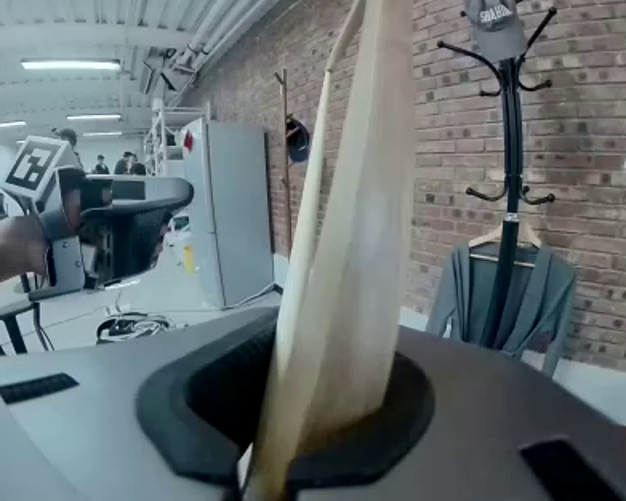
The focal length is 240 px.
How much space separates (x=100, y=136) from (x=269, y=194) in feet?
11.894

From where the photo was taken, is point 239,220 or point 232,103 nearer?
point 239,220

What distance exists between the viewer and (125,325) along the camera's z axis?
118.5 centimetres

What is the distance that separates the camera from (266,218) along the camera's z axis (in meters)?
2.065

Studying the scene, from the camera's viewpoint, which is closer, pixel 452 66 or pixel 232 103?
pixel 452 66

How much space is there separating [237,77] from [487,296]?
8.787 feet

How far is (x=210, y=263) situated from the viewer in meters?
1.852

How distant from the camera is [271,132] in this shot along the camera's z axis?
5.963ft

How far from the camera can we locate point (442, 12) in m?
0.666

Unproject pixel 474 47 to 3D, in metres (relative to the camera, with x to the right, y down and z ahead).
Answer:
(0.695, -0.776, 0.664)

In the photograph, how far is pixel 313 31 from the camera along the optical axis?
118.3 cm

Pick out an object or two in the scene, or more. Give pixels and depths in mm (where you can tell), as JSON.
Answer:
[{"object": "coat rack", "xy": [511, 148], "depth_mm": 551}, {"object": "grey jacket", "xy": [533, 296]}]

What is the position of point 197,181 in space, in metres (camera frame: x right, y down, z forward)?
(-0.882, -0.495, 1.670)

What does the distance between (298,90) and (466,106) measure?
1143mm

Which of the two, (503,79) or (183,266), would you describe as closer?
(503,79)

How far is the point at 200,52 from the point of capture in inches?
76.13

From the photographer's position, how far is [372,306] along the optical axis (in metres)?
0.070

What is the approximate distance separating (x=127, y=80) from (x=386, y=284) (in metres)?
4.996
